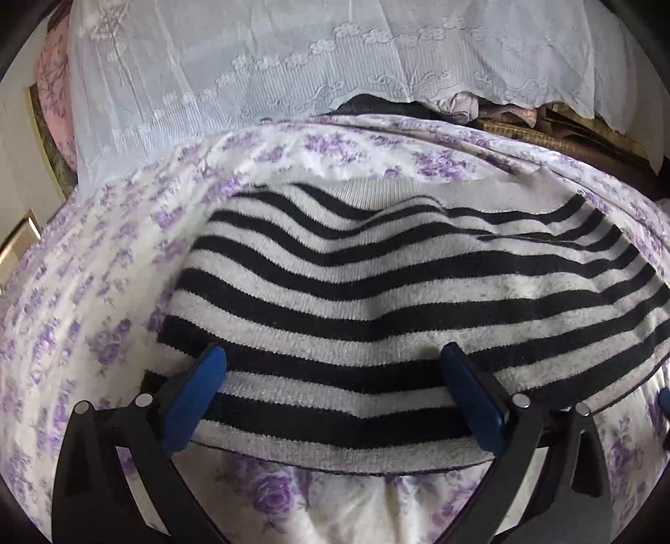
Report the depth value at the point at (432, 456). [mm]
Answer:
Roughly 79 mm from the viewpoint.
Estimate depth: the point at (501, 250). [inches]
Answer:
Its depth is about 5.1 in.
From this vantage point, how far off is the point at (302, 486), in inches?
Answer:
Maybe 3.2 in.
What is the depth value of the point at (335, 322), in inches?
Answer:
It's 5.4 in away.
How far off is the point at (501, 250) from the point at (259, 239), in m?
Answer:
Estimated: 0.151 m.
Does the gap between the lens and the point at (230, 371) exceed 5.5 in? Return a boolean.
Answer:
false
